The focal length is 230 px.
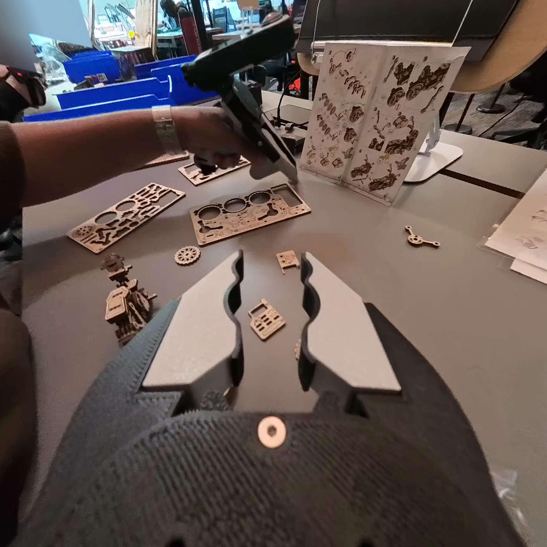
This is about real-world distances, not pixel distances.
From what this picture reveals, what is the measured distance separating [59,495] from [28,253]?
0.424 meters

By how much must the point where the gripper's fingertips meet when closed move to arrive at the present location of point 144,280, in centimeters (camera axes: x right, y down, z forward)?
(-15.4, 2.3, 12.0)

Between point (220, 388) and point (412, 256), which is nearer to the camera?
point (220, 388)

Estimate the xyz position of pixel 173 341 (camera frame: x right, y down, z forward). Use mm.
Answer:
(-33, 22, 75)

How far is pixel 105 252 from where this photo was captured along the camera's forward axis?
12.33 inches

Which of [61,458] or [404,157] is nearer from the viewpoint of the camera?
[61,458]

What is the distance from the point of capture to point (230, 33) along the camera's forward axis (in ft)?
10.775

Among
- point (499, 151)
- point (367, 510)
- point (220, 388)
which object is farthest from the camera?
point (499, 151)

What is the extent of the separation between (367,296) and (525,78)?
2.227 m

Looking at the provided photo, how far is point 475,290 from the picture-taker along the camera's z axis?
225 millimetres

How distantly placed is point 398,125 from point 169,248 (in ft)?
1.099

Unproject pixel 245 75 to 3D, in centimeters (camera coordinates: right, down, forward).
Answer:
(-8.5, -60.8, 70.5)

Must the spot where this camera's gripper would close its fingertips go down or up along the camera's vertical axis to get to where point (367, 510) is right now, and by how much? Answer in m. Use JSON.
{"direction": "down", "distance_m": 0.056}

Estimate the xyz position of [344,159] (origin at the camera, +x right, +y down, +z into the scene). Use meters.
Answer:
(0.109, -0.174, 0.352)

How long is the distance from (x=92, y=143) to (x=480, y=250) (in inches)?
18.97

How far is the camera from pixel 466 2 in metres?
0.231

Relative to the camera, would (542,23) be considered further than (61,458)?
Yes

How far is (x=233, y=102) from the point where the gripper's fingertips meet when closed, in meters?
0.226

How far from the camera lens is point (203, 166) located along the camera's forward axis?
354 mm

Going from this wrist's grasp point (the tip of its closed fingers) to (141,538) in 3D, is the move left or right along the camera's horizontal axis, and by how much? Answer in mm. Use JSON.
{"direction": "left", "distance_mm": 21}

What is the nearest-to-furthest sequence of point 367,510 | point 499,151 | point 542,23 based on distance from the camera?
point 367,510, point 542,23, point 499,151

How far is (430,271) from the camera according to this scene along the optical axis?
0.804ft

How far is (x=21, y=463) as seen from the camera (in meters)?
0.167

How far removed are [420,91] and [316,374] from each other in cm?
34.4

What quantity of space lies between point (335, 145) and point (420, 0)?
0.527 ft

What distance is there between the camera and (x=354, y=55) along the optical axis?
0.965 ft

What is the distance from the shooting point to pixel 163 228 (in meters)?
0.339
